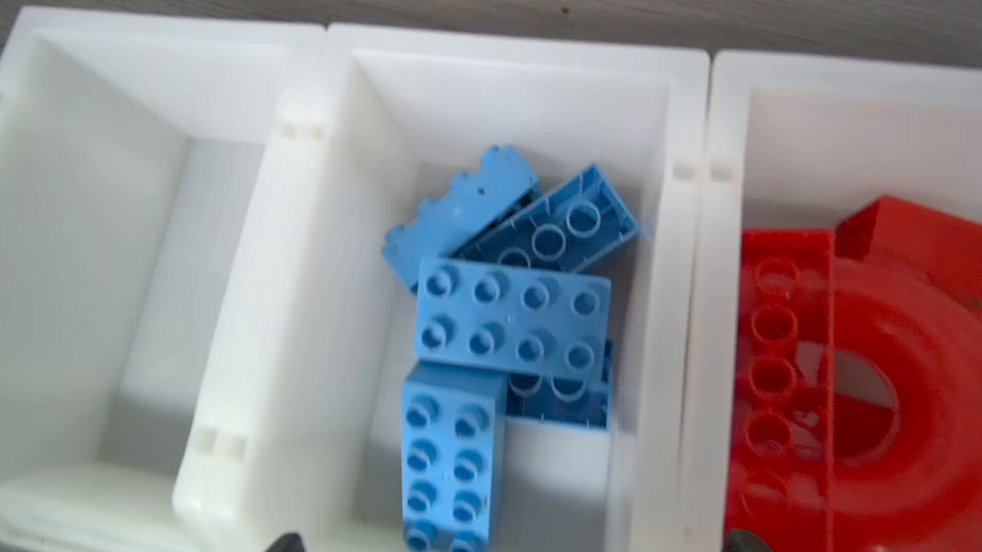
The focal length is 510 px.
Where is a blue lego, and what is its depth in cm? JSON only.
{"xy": [487, 195], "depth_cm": 19.0}
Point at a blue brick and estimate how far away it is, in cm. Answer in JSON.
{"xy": [513, 319], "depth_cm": 16.4}
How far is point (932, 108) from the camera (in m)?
0.139
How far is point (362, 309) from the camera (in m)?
0.187
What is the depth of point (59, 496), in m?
0.182
